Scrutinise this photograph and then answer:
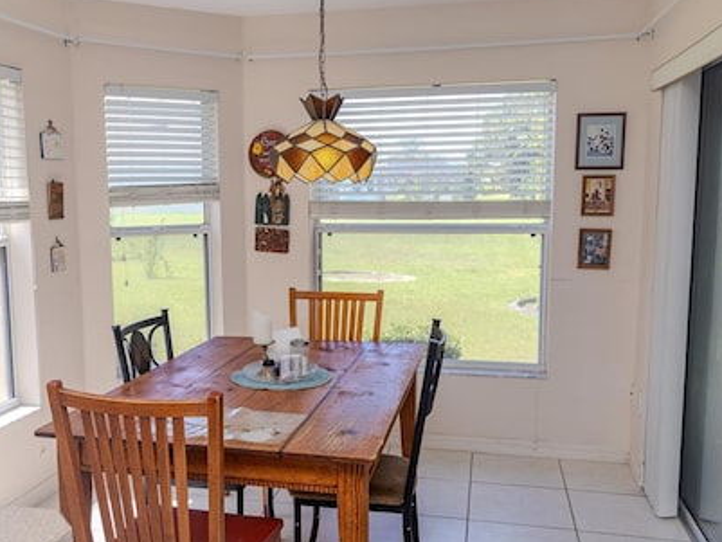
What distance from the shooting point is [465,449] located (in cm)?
410

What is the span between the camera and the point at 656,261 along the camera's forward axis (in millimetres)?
3386

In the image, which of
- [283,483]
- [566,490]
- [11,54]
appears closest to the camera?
[283,483]

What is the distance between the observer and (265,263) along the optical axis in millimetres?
4164

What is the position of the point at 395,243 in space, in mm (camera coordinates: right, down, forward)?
(189, -153, 4122)

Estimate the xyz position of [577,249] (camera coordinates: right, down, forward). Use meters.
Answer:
(1.13, -0.11, 3.90)

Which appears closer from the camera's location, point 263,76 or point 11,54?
point 11,54

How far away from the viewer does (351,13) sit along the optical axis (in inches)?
155

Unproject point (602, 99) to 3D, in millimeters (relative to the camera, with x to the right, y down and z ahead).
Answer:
(1222, -871, 3804)

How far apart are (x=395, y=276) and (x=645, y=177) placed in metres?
1.38

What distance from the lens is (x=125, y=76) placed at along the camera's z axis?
11.9ft

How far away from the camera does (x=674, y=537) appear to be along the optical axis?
312cm

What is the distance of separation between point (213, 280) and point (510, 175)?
68.6 inches

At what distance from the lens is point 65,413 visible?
5.94 feet

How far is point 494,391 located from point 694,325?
1186 millimetres

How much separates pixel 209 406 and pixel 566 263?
2.66 meters

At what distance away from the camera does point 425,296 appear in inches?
163

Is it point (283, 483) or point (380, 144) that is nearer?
point (283, 483)

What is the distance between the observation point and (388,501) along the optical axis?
96.2 inches

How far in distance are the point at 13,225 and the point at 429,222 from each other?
215cm

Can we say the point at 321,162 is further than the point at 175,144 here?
No

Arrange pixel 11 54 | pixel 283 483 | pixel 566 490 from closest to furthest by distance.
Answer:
1. pixel 283 483
2. pixel 11 54
3. pixel 566 490

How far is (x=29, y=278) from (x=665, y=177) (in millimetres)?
2875
